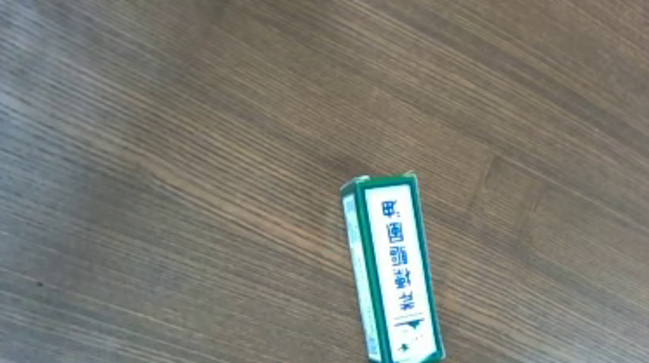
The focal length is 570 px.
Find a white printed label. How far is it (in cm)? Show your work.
Position in the image: (397, 242)
Edge pixels: (377, 279), (424, 272)
Span in pixels = √((424 - 377)² + (279 - 272)²) = 48 px
Real span ≈ 2.4 cm
Distance from the camera = focal length · real span / span in pixels = 570 · 2.4 / 48 = 28.5 cm
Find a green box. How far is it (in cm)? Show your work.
Position in the image: (381, 205)
Edge pixels: (356, 279), (428, 267)
Span in pixels = √((428 - 356)² + (279 - 267)²) = 73 px
Real span ≈ 3.6 cm
Distance from the camera = focal length · real span / span in pixels = 570 · 3.6 / 73 = 28.1 cm
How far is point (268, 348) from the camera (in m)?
0.28
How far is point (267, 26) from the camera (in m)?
0.28
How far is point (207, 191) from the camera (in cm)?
27.1
